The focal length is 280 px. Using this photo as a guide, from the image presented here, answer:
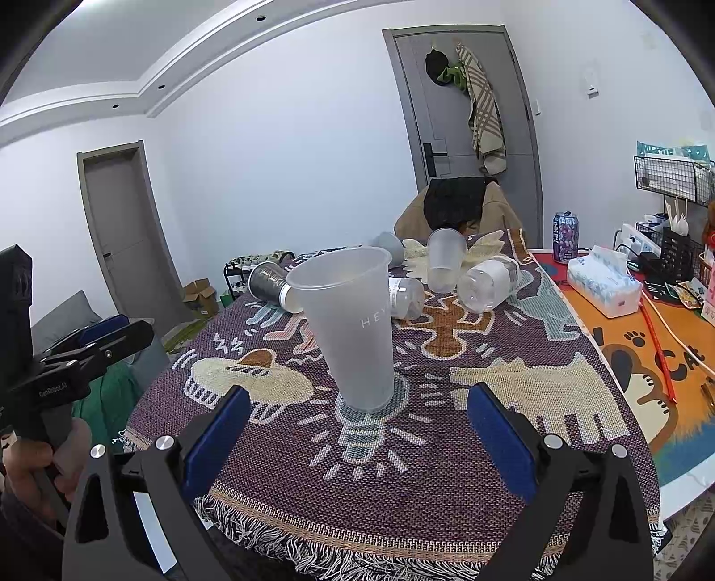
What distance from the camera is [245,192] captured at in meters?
1.982

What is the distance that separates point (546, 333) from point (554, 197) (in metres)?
1.544

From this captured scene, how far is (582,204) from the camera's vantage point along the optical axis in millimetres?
958

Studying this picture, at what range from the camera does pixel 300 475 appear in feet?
0.690

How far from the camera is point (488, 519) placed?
138mm

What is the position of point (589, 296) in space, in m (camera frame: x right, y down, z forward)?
(0.387, -0.017, 0.338)

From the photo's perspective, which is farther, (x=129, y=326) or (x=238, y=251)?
(x=238, y=251)

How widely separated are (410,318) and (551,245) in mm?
1672

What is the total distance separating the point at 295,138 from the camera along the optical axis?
1.705 meters

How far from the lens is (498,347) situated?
12.16 inches

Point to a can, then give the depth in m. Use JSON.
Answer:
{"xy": [565, 237], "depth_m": 0.457}

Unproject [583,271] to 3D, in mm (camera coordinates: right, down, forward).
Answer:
(388, -59, 350)

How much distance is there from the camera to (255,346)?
42.8cm

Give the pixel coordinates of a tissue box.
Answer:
(603, 286)

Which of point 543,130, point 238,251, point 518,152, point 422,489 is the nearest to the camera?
point 422,489

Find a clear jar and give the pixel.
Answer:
(489,284)

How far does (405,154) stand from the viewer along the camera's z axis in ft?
5.310

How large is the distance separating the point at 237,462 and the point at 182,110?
9.380ft

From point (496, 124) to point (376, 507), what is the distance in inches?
72.59

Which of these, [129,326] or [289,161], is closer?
[129,326]
